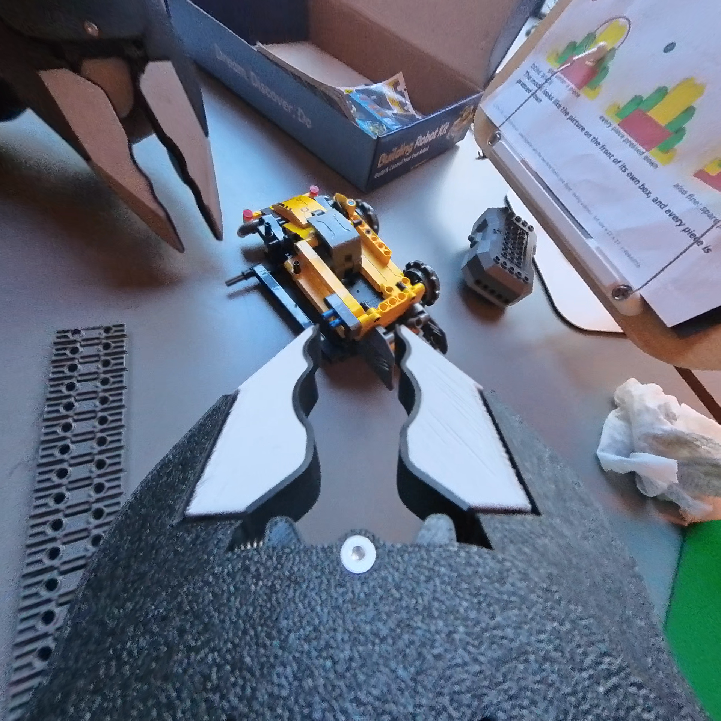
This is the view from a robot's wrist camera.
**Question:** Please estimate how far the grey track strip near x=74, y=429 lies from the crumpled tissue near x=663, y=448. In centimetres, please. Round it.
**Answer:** 38 cm.

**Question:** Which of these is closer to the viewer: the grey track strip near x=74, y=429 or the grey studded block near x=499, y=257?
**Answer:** The grey track strip.

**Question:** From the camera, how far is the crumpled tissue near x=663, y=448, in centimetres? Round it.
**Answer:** 22 cm.

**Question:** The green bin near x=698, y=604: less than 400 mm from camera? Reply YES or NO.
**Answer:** YES.

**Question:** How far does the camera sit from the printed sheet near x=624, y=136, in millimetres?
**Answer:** 236 mm.

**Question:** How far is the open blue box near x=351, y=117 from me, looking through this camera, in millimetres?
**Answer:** 286 mm.

